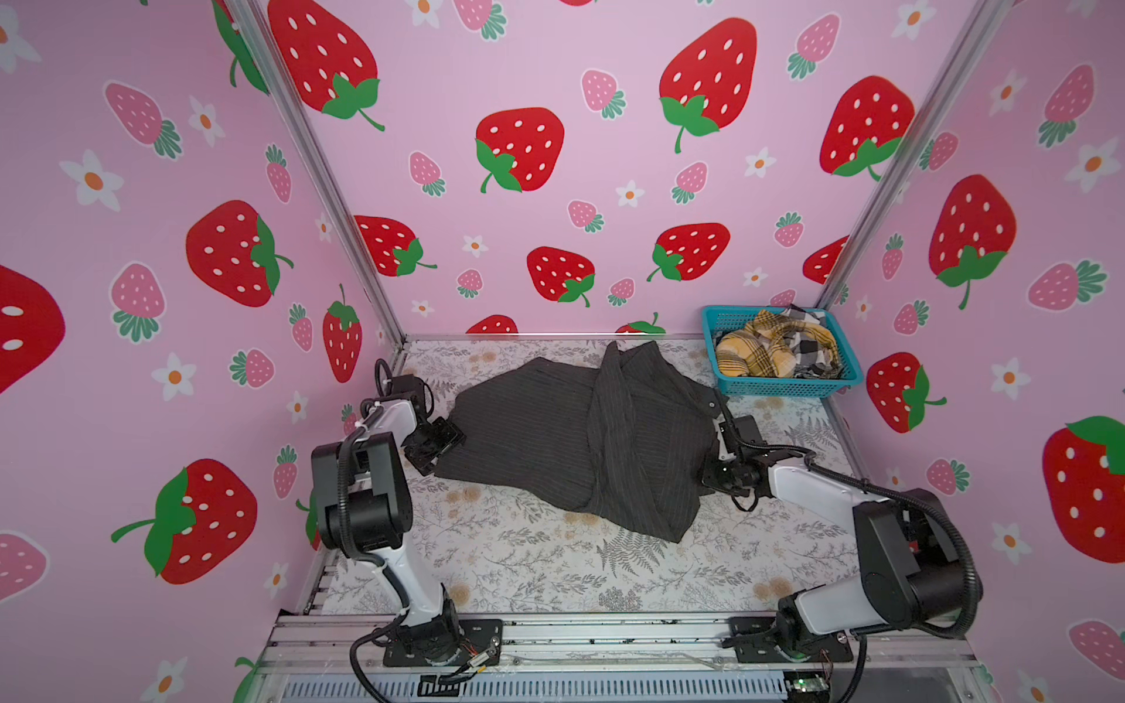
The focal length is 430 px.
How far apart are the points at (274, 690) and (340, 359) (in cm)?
62.4
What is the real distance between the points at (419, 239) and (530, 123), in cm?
38.5
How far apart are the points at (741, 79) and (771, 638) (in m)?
1.005
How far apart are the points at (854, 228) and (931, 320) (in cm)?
30.2
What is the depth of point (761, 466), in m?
0.667
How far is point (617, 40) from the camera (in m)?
0.743
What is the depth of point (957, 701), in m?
0.708
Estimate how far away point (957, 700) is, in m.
0.708
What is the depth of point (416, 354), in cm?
120.0
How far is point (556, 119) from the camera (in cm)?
83.9
